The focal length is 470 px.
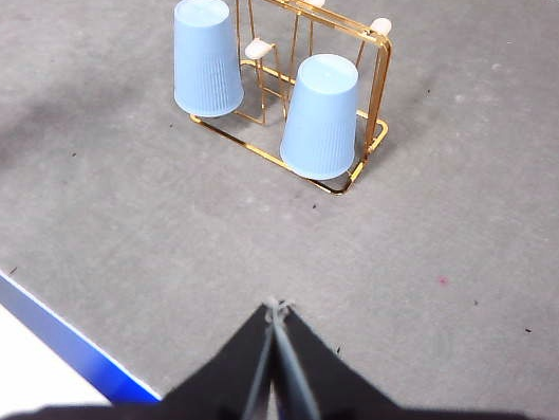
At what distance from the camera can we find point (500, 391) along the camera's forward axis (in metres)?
0.432

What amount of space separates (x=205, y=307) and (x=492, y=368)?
281 mm

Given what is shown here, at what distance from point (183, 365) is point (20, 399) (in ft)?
0.484

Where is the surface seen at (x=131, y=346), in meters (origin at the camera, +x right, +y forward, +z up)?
(-0.142, 0.457, -0.131)

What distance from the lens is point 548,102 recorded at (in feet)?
2.034

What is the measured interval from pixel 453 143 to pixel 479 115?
0.059 meters

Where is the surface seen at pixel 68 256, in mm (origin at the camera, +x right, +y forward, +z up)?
(-225, 507, -50)

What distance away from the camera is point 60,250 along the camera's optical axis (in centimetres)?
51.1

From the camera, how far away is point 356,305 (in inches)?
18.80

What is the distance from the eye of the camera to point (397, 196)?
21.53 inches

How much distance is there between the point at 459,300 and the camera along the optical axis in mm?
479

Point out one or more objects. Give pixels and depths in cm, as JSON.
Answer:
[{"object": "rack", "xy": [380, 75], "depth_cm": 47.0}]

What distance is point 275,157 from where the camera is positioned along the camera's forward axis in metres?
0.578

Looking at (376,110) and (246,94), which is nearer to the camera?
(376,110)

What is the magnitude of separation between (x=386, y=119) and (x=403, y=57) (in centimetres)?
11.7

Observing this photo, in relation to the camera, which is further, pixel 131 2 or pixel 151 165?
pixel 131 2

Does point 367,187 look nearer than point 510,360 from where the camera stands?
No

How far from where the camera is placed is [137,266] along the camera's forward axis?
1.645 ft
